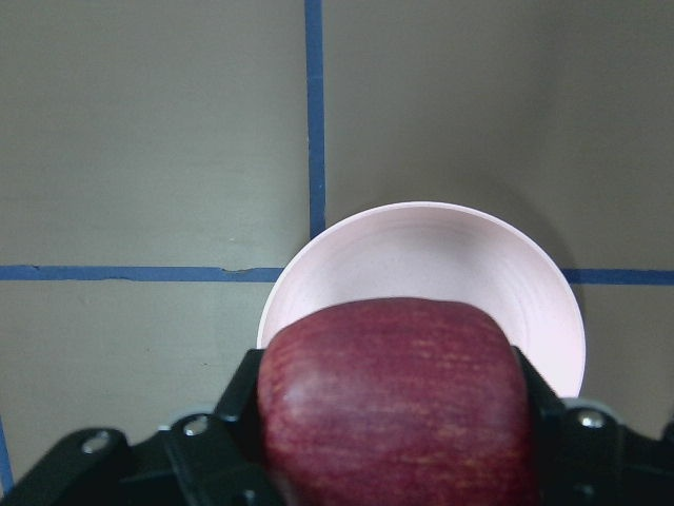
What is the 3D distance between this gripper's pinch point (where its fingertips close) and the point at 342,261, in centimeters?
14.4

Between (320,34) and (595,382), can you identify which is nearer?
(320,34)

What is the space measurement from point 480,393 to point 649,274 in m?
0.25

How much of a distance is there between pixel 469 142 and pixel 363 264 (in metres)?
0.10

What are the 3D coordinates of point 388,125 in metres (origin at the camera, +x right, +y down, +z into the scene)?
(0.025, -0.074, 0.291)

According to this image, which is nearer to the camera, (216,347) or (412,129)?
(412,129)

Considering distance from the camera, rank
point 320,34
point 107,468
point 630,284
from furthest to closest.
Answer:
point 630,284 → point 320,34 → point 107,468

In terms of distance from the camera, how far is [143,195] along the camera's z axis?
30.9cm

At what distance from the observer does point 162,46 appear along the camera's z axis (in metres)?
0.29

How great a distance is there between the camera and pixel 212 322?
32.6cm

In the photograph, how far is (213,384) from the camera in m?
0.34

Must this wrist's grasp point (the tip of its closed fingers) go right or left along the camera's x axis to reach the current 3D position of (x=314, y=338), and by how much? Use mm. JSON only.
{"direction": "left", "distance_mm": 19}

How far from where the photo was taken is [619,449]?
96mm

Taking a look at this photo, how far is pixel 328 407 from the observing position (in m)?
0.11

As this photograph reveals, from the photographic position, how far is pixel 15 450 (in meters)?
0.36

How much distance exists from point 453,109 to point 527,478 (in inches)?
8.85

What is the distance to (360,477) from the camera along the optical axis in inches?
4.04

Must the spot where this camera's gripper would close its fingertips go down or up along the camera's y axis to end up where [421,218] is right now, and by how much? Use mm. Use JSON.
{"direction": "up", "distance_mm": 57}

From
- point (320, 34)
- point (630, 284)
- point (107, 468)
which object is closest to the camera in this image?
point (107, 468)

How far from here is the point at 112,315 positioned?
12.95 inches

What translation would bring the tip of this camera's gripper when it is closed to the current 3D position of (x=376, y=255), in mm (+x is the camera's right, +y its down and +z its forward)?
(7, -36, 141)

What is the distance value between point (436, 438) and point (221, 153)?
9.45 inches

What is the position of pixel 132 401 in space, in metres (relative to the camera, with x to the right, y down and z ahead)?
(-0.149, 0.105, 0.344)

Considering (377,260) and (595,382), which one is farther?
(595,382)

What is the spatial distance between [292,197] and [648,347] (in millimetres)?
246

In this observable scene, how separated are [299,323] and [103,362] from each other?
26.7cm

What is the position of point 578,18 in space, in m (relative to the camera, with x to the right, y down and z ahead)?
(0.129, -0.129, 0.272)
